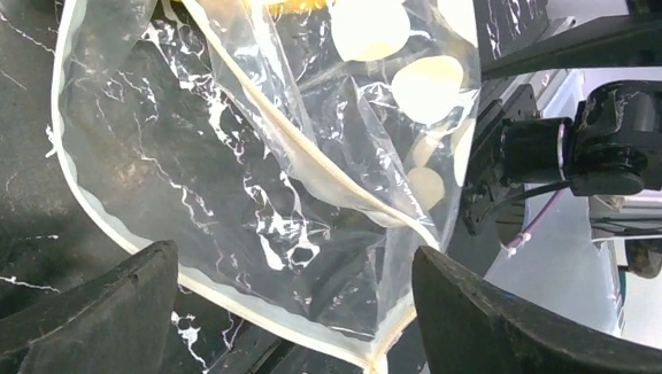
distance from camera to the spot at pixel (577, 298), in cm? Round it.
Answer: 72 cm
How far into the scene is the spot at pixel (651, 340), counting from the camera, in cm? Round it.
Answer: 261 cm
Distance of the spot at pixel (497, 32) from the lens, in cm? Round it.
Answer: 51 cm
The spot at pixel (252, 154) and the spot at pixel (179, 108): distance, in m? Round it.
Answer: 0.05 m
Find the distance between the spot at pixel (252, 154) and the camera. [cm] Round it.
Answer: 27 cm
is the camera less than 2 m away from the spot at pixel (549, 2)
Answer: Yes
